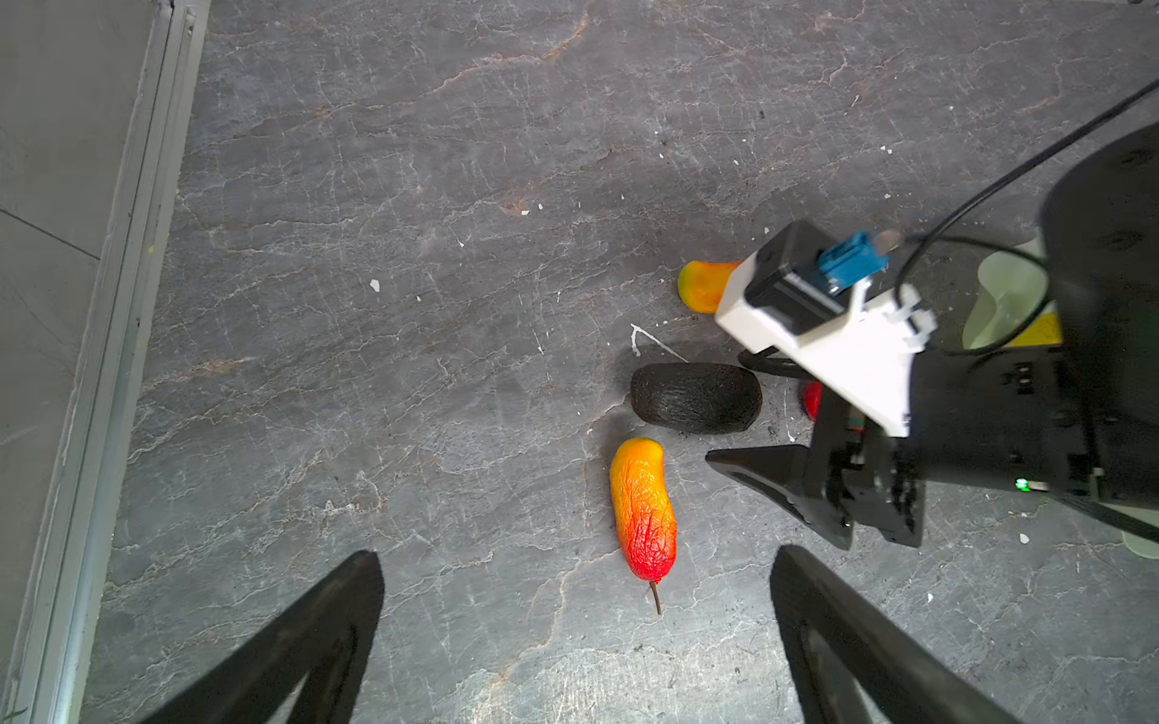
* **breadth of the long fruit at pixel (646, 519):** 3.6 cm
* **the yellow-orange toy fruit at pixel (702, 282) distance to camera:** 29.5 cm
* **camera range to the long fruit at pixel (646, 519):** 25.0 cm
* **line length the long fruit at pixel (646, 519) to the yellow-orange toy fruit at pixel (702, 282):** 15.8 cm
